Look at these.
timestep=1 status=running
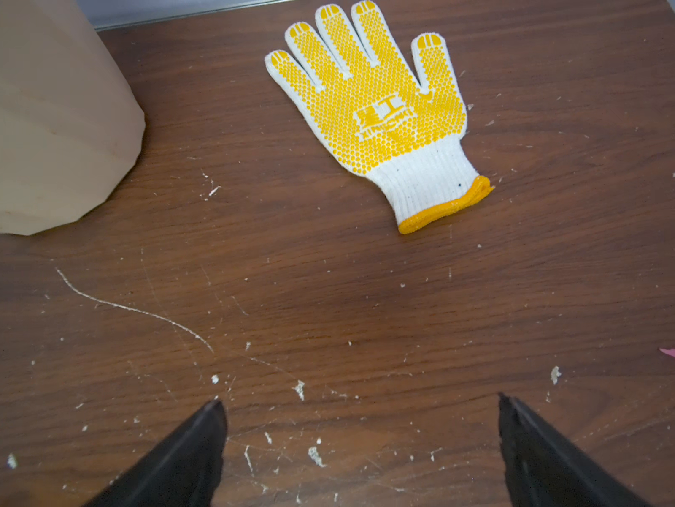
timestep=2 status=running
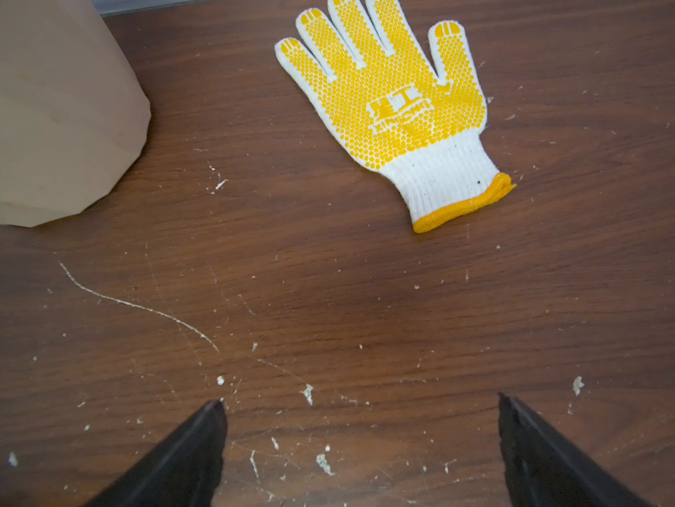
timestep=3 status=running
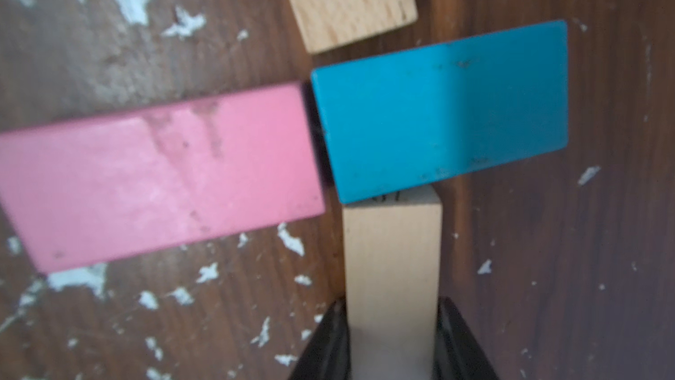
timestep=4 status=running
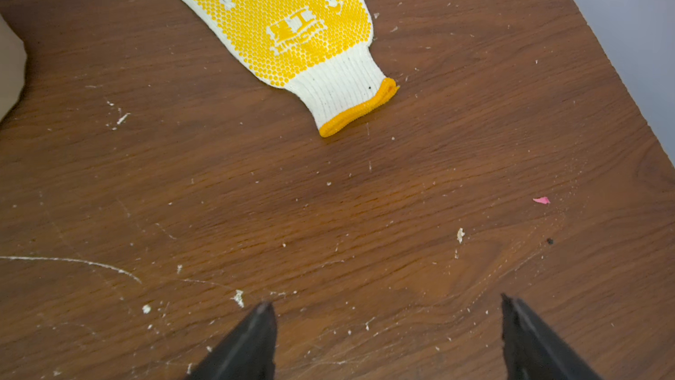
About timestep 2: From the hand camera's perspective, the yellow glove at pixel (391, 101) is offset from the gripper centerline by 4 inches up.
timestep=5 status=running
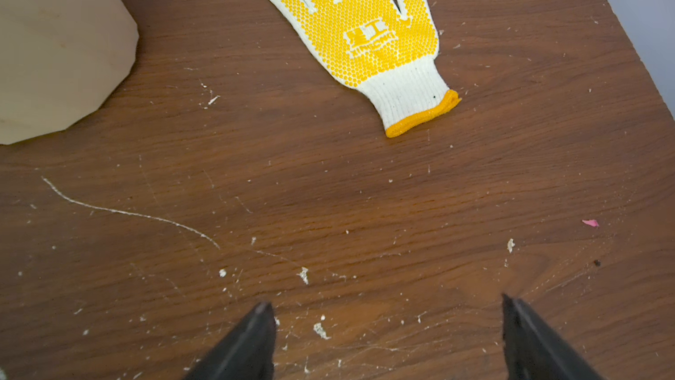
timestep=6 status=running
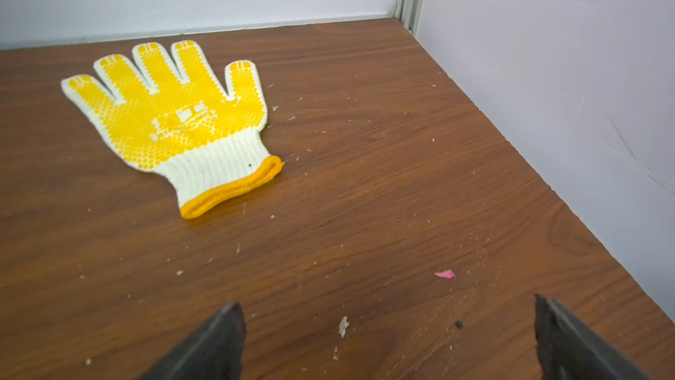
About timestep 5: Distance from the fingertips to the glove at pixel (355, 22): 10 inches.
